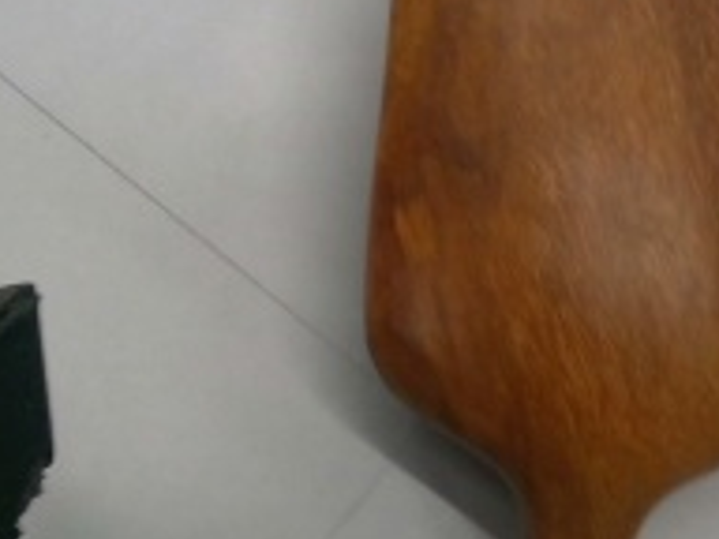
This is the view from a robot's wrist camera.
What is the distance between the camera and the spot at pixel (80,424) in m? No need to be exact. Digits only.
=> 0.17
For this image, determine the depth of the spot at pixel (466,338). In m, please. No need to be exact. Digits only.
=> 0.14
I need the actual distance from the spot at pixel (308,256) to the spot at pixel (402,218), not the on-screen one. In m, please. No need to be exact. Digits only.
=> 0.04
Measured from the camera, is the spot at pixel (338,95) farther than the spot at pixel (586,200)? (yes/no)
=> Yes
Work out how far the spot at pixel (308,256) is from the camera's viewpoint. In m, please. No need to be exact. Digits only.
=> 0.18
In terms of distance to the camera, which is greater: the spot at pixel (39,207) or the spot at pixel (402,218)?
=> spot at pixel (39,207)
